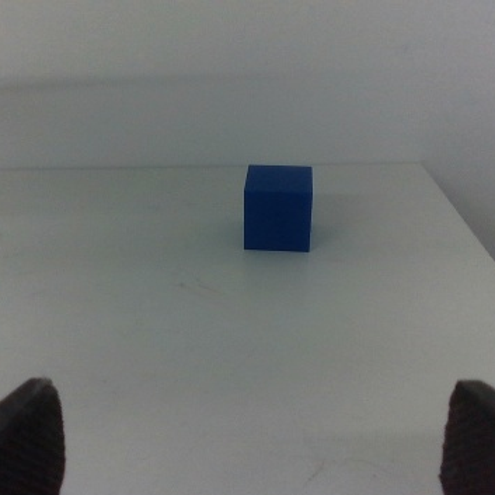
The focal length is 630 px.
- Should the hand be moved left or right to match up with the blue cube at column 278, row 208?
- Easy: right.
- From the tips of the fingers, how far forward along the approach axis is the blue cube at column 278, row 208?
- Looks like 35.1 centimeters.
